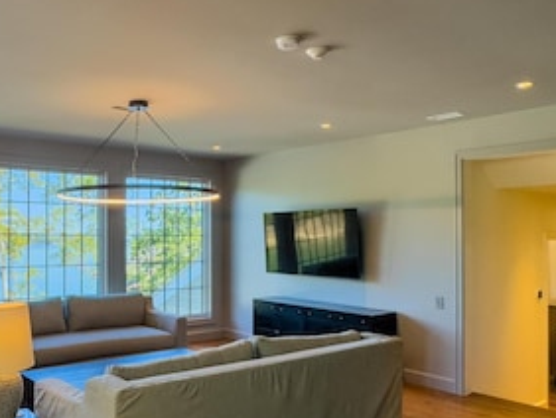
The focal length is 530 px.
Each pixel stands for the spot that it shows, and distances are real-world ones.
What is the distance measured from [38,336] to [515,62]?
4.68 meters

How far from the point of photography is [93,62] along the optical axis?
343 centimetres

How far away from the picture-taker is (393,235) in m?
6.48

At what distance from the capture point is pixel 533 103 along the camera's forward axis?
5.33 metres

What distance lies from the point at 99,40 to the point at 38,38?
0.36m

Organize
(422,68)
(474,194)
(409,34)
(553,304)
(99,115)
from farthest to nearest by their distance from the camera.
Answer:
1. (553,304)
2. (474,194)
3. (99,115)
4. (422,68)
5. (409,34)

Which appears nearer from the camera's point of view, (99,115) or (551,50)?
(551,50)

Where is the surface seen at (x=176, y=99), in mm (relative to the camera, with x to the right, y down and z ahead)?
(-906, -936, 4506)

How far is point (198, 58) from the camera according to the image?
3.50 m

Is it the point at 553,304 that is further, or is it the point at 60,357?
the point at 553,304

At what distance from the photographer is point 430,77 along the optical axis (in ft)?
14.1

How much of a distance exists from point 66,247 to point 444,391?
465cm

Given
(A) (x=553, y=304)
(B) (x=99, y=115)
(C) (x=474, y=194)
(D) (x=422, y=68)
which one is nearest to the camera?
(D) (x=422, y=68)

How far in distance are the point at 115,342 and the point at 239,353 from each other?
2.24m

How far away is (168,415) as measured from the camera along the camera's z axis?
2.69m

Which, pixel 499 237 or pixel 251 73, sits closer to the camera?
pixel 251 73

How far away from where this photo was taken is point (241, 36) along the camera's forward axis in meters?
3.20

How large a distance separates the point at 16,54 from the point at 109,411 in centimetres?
230

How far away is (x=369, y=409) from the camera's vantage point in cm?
395

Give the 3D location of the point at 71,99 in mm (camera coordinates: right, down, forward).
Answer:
(-1788, -946, 4328)

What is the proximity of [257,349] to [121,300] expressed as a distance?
291cm

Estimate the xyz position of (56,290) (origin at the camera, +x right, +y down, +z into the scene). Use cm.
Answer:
(-288, 106, 639)

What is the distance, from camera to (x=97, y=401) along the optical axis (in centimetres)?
259
